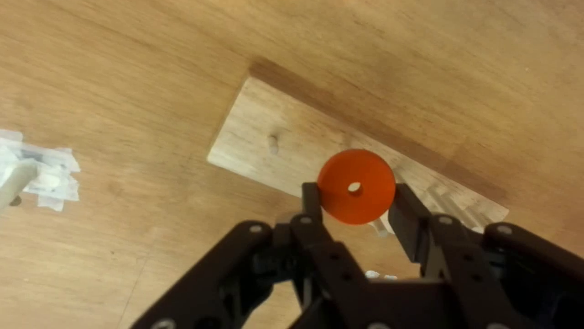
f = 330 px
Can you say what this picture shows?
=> A black gripper holds a round orange piece with a hole in it above a pale wooden block on a wooden surface.
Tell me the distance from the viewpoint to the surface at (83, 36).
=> 15.4 centimetres.
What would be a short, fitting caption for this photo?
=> Gripper holding an orange disc
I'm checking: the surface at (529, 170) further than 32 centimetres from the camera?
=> No.
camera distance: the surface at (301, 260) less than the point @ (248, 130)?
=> Yes.
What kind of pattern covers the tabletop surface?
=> Wood grain
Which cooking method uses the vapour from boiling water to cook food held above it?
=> Steaming
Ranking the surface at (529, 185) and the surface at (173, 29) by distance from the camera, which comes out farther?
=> The surface at (529, 185).
